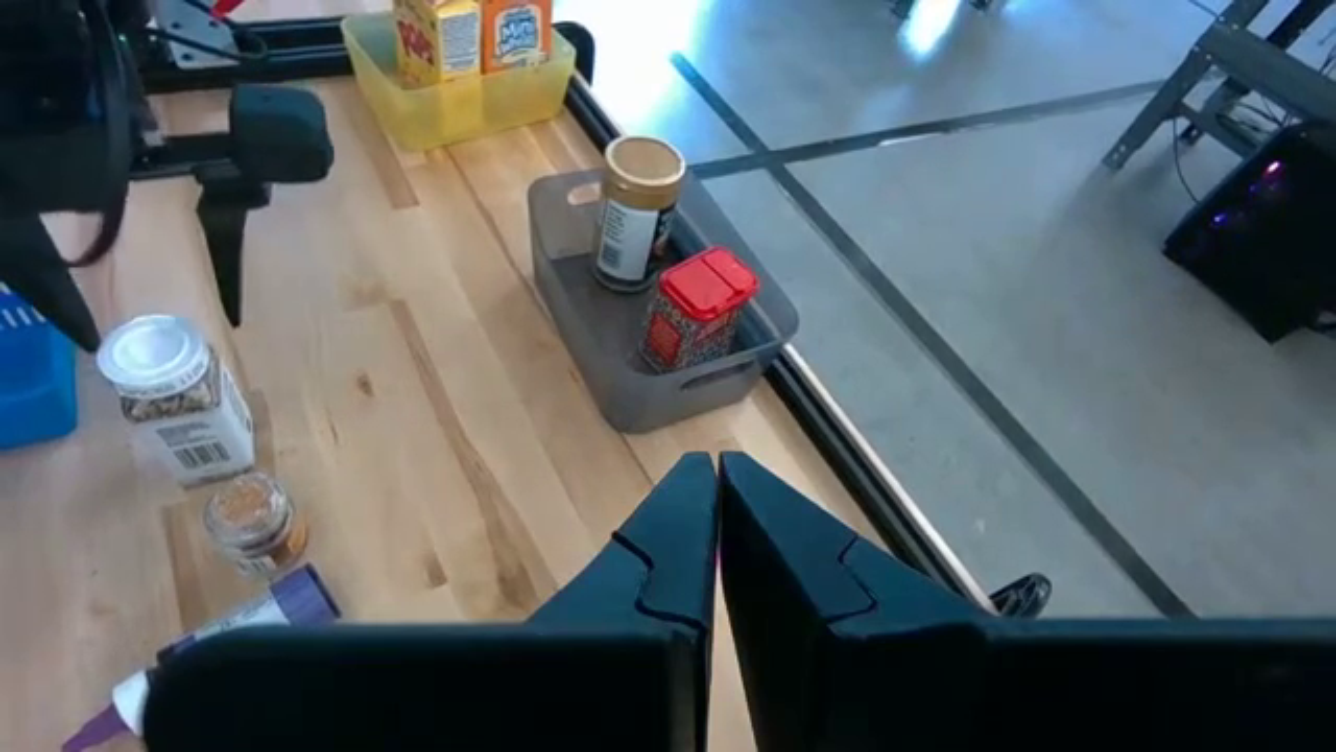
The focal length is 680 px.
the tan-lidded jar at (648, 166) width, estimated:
0.050 meters.
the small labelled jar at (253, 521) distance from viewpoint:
0.343 meters.
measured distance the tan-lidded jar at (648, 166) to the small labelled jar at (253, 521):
0.330 meters.
